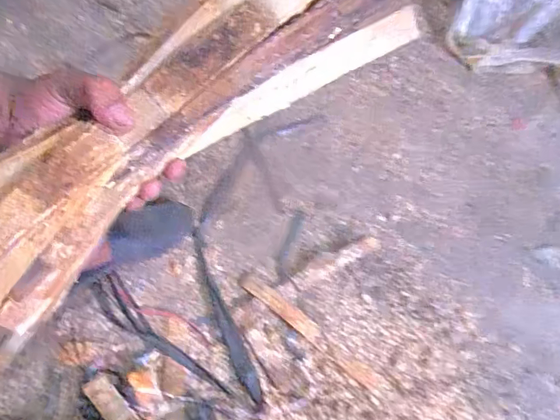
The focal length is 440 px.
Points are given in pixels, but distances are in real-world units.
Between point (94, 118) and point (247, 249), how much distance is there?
1.801 feet

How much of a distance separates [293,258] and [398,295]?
0.202 m

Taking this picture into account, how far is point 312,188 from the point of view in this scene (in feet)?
2.908

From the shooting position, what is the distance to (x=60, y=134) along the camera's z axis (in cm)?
31.1

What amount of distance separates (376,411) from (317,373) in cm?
10.7

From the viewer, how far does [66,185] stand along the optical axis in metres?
0.297

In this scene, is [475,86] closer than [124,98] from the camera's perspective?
No

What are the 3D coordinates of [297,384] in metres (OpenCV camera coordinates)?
(0.029, 0.285, 0.713)

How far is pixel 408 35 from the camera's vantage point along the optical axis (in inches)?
15.30

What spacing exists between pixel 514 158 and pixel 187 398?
79.9cm

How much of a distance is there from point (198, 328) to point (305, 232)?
26.7 cm

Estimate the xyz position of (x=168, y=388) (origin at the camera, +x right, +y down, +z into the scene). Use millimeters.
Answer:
(-178, 284, 695)

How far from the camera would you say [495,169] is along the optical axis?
3.002ft

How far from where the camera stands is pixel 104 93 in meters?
0.301

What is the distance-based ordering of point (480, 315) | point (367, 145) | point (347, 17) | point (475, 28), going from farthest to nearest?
point (475, 28) > point (367, 145) > point (480, 315) > point (347, 17)

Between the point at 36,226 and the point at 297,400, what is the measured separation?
537 millimetres

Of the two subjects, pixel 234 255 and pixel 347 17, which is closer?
pixel 347 17

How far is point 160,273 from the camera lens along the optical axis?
0.798 metres

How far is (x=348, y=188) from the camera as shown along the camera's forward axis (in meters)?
0.884

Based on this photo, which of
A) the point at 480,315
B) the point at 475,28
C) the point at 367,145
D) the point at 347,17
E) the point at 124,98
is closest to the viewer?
the point at 124,98

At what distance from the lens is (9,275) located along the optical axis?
0.303 meters

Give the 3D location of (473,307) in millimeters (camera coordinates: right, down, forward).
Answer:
(345, 173, 776)

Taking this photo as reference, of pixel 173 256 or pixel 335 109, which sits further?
pixel 335 109
